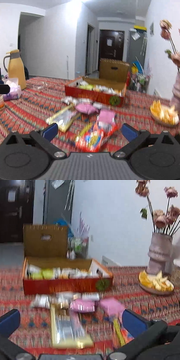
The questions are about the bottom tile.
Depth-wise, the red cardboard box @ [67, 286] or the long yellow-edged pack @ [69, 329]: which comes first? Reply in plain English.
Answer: The red cardboard box @ [67, 286] and the long yellow-edged pack @ [69, 329] differ in depth, and the closer of them is the long yellow-edged pack.
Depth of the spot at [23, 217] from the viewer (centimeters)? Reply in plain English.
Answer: From where the picture was taken, the spot at [23, 217] is about 425.6 cm away.
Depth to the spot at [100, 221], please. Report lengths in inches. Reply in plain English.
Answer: The camera is separated from the spot at [100, 221] by 72.8 in.
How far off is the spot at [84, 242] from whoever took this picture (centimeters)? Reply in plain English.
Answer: The camera is separated from the spot at [84, 242] by 223.0 cm.
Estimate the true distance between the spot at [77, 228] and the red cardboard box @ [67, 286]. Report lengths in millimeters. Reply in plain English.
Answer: A straight line from the spot at [77, 228] to the red cardboard box @ [67, 286] would be 2328 mm long.
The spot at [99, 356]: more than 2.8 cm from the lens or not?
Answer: yes
